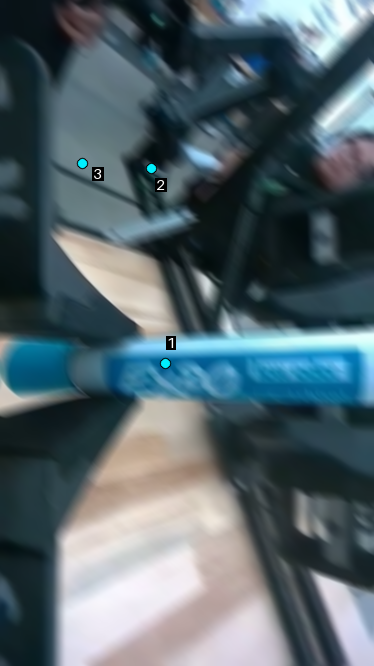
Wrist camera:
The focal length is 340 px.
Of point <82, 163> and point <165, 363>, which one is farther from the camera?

Point <82, 163>.

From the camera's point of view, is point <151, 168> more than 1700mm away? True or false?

False.

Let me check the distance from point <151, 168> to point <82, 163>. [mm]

About 1667mm.

